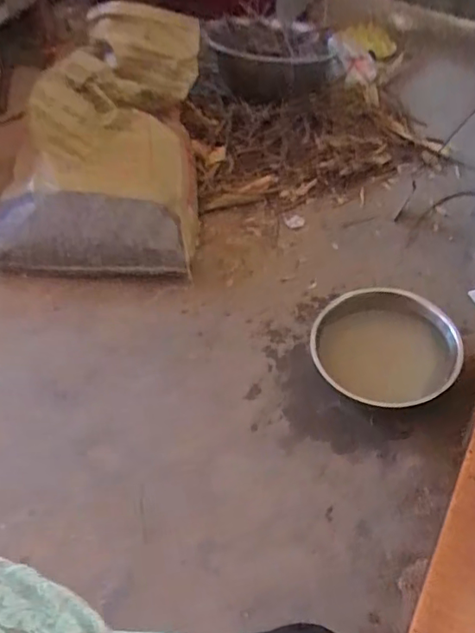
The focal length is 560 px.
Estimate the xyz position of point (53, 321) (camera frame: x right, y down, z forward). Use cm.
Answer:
(-41.2, 2.8, 139.8)

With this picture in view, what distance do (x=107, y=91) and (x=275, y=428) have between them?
0.855 m

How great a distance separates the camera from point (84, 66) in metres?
1.443

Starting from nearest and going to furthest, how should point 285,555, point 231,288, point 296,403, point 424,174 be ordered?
point 285,555
point 296,403
point 231,288
point 424,174

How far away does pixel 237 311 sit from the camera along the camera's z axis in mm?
1289

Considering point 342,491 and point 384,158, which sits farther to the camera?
point 384,158

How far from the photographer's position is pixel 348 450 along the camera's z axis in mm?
1076

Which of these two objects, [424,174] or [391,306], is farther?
[424,174]

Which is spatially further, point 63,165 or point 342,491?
point 63,165

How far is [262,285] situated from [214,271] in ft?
0.371

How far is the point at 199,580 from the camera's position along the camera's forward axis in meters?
0.968

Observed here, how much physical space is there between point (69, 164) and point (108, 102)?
0.230m

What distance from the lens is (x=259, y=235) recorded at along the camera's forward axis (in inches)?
54.25

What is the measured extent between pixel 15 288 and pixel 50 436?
0.427 metres

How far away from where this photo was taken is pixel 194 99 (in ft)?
4.756

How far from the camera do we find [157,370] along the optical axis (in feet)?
3.994

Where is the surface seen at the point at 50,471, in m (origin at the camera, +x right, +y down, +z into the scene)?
(-0.363, 0.311, 1.125)

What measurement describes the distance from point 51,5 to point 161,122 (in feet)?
1.134

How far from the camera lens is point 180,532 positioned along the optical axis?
3.326 feet

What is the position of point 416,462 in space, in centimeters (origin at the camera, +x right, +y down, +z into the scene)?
(36.0, 29.1, 105.5)

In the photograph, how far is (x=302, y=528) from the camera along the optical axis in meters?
0.982

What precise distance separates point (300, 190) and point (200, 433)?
0.660 m

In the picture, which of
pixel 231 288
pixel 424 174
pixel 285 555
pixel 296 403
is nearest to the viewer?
pixel 285 555
